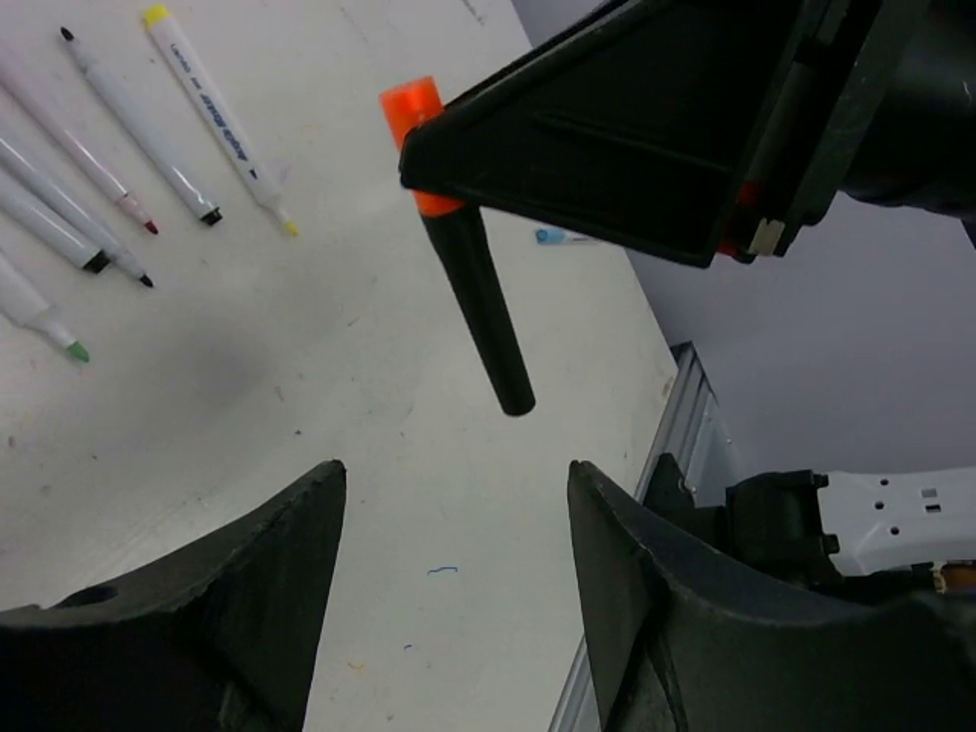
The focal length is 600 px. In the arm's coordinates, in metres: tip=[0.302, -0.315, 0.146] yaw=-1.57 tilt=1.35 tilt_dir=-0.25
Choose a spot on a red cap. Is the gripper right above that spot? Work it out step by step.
Red cap: at (415, 102)
Where the gripper would land: (203, 521)
Error right in the picture ≈ -0.037 m (measured in the arm's xy plane; from this camera angle, the point appears right of the landing spot)
Error up in the picture ≈ 0.081 m
Picture right, in the arm's axes = (cos(yaw), sin(yaw)) = (cos(-1.57), sin(-1.57)) = (0.001, -1.000)
Picture up, in the arm's axes = (-sin(yaw), cos(yaw)) = (1.000, 0.001)
Move = error right · picture right + error up · picture up = -0.037 · (0.001, -1.000) + 0.081 · (1.000, 0.001) = (0.081, 0.037) m
New position = tip + move = (0.302, -0.315) + (0.081, 0.037) = (0.383, -0.278) m
Length of the move = √(0.081² + 0.037²) = 0.089 m
Lined up (within 0.02 m)? 0.089 ≥ 0.02, so no
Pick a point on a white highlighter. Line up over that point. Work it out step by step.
White highlighter: at (168, 34)
Where the gripper would land: (203, 521)
Error right in the picture ≈ -0.061 m
Error up in the picture ≈ 0.202 m
Picture right, in the arm's axes = (cos(yaw), sin(yaw)) = (cos(-1.57), sin(-1.57)) = (0.001, -1.000)
Picture up, in the arm's axes = (-sin(yaw), cos(yaw)) = (1.000, 0.001)
Move = error right · picture right + error up · picture up = -0.061 · (0.001, -1.000) + 0.202 · (1.000, 0.001) = (0.202, 0.061) m
New position = tip + move = (0.302, -0.315) + (0.202, 0.061) = (0.504, -0.254) m
Length of the move = √(0.202² + 0.061²) = 0.211 m
Already lined up (within 0.02 m)? 0.211 ≥ 0.02, so no
